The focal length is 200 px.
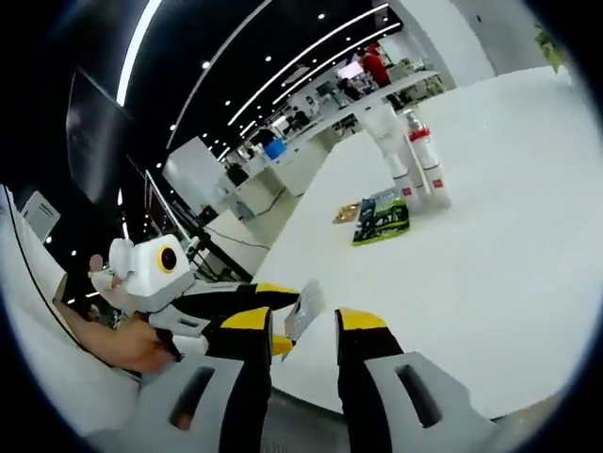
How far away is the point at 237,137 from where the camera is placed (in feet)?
17.04

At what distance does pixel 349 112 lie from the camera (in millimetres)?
2231

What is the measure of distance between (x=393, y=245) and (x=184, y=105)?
401.9 cm

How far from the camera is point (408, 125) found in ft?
0.81

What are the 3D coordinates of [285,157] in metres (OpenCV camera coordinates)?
(-0.272, -0.965, 2.819)

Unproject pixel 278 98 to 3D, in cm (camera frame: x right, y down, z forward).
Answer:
(-75.2, -371.9, 511.5)

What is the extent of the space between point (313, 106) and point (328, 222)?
547.9 cm

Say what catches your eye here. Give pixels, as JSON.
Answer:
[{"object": "sachet", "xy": [303, 311]}]

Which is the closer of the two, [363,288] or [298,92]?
[363,288]

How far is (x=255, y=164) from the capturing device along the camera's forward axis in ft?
11.02

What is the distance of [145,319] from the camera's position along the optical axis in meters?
0.13

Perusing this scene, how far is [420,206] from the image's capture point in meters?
0.31

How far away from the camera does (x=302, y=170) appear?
113.24 inches

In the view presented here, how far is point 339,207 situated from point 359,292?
279 mm

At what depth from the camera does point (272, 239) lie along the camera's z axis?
8.508 ft

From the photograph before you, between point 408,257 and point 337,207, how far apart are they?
28.6 centimetres

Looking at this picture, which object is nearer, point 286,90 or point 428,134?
point 428,134

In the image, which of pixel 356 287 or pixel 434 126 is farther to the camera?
pixel 434 126
